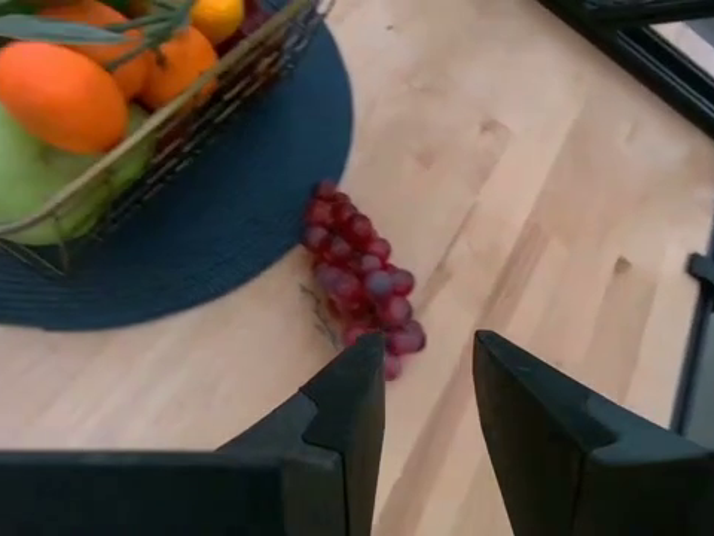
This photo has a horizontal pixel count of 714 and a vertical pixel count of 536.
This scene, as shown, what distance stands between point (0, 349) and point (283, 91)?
0.830ft

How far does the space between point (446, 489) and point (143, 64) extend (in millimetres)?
290

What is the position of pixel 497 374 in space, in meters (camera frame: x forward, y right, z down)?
(0.085, 0.025, 0.019)

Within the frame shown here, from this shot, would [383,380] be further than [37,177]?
No

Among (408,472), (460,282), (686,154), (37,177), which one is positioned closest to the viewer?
(37,177)

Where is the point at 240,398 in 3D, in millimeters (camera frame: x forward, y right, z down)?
(289, -69, 77)

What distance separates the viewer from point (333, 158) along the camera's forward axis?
371 mm

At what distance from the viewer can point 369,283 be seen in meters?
0.282

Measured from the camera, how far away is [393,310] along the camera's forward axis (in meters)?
0.283

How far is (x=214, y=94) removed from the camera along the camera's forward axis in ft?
0.821

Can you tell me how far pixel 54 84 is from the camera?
0.553ft

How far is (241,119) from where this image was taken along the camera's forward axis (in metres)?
0.359

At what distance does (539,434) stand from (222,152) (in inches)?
12.57

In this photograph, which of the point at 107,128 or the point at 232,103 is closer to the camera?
the point at 107,128

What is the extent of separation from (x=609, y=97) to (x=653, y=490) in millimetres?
572

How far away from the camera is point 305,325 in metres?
0.317

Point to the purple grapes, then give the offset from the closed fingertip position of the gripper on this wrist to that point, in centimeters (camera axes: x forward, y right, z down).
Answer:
(357,298), offset (17.6, -1.5, -0.2)

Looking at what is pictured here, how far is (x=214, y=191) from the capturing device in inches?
13.07
